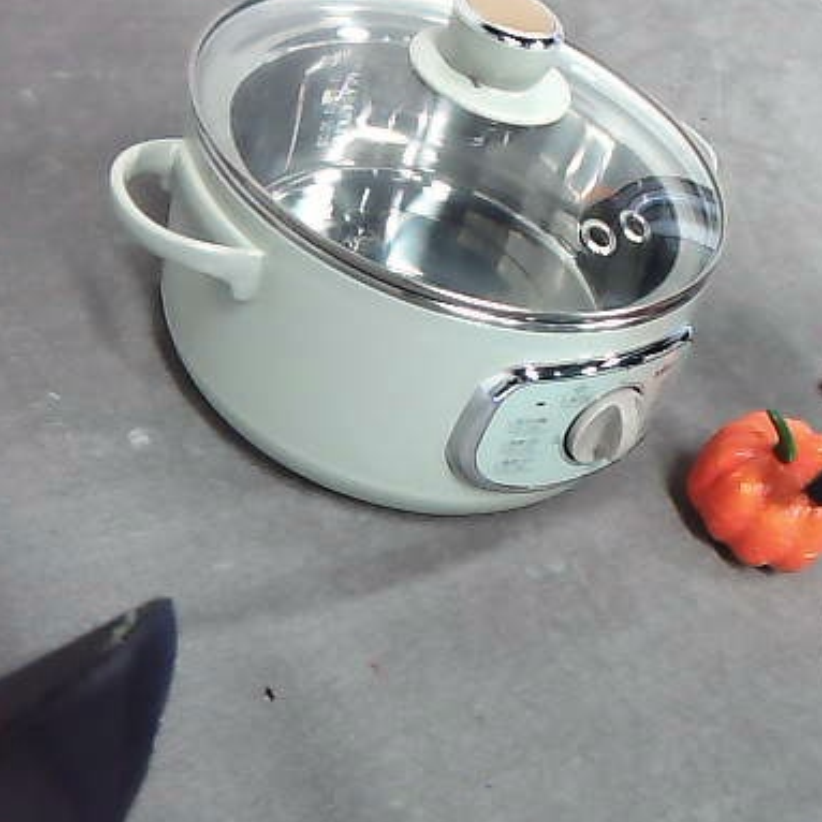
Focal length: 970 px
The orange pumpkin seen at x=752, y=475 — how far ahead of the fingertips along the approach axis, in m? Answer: 0.319 metres from the fingertips.
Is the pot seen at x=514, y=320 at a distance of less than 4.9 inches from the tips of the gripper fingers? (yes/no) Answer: no
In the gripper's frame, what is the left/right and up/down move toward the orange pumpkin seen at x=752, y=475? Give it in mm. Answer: Move 119 millimetres to the right and 115 millimetres down.
